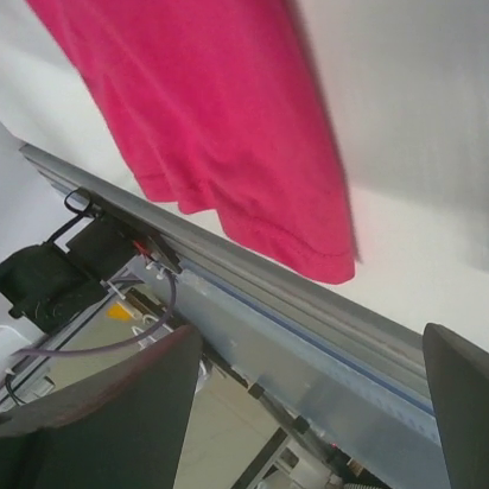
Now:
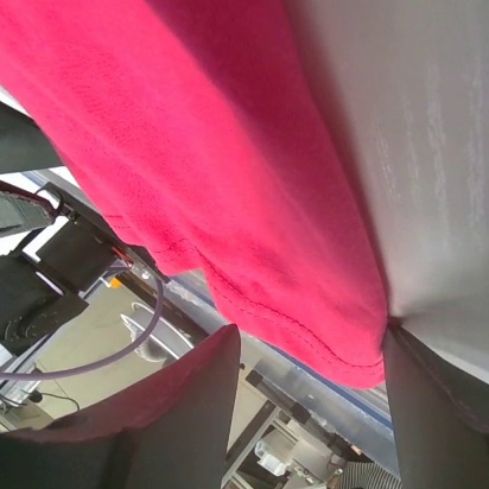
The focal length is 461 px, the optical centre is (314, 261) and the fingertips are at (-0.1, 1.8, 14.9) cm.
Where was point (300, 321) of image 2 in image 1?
[286, 227]
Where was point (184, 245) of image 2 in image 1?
[201, 185]
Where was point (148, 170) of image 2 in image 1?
[179, 102]
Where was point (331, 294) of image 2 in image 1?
[306, 190]
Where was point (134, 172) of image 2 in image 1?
[168, 108]
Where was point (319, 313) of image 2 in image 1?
[298, 212]
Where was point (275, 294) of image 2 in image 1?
[267, 206]
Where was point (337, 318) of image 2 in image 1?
[310, 211]
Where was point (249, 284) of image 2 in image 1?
[249, 201]
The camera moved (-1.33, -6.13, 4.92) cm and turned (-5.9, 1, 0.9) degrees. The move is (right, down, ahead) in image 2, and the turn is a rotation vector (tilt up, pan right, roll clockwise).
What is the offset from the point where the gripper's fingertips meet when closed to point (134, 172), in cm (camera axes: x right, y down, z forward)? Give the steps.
In image 1: (168, 108)
Lens distortion: small
Corrected for the turn = (168, 108) rotated by (5.9, -1, -0.9) degrees = (150, 55)
Disparity in y = 55 - 172 = -117 px
Pixels from centre = 55 - 261 = -206 px
Depth = (focal length * move down - pixels from centre * move ahead) / disparity = (461 * (-6.13) - (-206) * 4.92) / (-117) = (-2825.93 - (-1013.52)) / (-117) = -1812.41 / (-117) = 15.5 cm
Right of the camera = (x - centre x) * depth / focal length = (134 - 314) * 15.5 / 461 = -6.1 cm
Down from the camera = (y - centre y) * depth / focal length = (172 - 261) * 15.5 / 461 = -3.0 cm
Offset = (right, down, depth) - fingertips = (-6.1, -3.0, 15.5) - (-0.1, 1.8, 14.9) = (-6.0, -4.8, 0.6) cm
Would the fingertips close on that exact spot? no
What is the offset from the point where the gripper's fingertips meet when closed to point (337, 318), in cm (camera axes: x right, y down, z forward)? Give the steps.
In image 1: (310, 211)
Lens distortion: small
Corrected for the turn = (310, 211) rotated by (5.9, -1, -0.9) degrees = (301, 162)
Disparity in y = 162 - 318 = -156 px
Pixels from centre = 162 - 261 = -99 px
Depth = (focal length * move down - pixels from centre * move ahead) / disparity = (461 * (-6.13) - (-99) * 4.92) / (-156) = (-2825.93 - (-487.08)) / (-156) = -2338.85 / (-156) = 15.0 cm
Right of the camera = (x - centre x) * depth / focal length = (337 - 314) * 15.0 / 461 = 0.7 cm
Down from the camera = (y - centre y) * depth / focal length = (318 - 261) * 15.0 / 461 = 1.9 cm
Offset = (right, down, depth) - fingertips = (0.7, 1.9, 15.0) - (-0.1, 1.8, 14.9) = (0.8, 0.1, 0.1) cm
Would the fingertips close on that exact spot? yes
